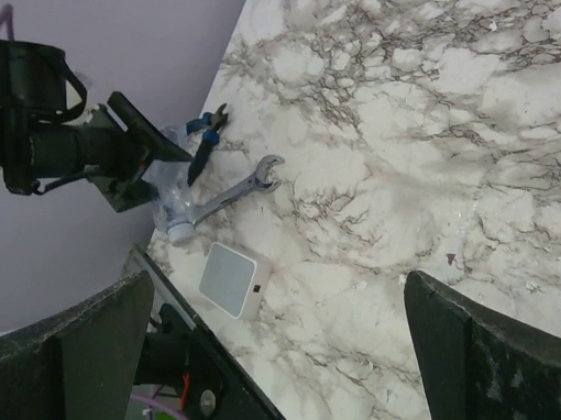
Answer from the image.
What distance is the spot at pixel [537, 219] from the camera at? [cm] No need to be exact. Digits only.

29

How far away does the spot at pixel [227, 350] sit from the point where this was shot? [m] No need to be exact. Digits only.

0.51

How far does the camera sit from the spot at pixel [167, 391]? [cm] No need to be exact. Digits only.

57

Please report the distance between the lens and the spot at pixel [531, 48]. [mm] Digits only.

323

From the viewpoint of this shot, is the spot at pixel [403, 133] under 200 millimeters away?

no

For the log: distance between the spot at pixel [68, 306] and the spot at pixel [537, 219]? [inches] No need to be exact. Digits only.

29

